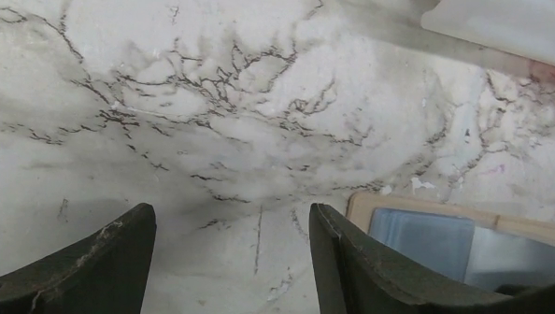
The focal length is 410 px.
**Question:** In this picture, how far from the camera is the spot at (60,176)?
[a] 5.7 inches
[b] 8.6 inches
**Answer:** [a] 5.7 inches

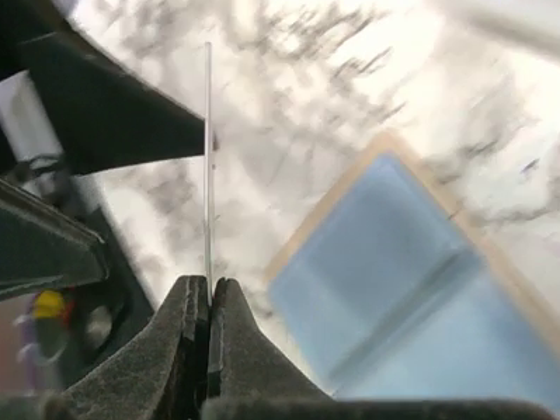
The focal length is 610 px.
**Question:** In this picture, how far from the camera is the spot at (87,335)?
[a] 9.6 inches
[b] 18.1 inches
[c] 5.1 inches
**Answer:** [b] 18.1 inches

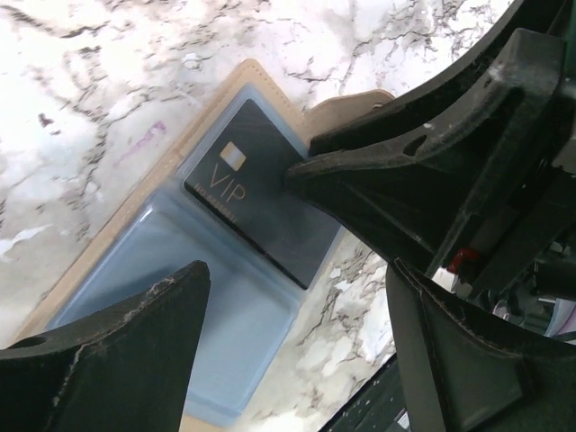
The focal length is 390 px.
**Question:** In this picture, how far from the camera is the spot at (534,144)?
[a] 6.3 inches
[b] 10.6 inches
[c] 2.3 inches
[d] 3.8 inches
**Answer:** [d] 3.8 inches

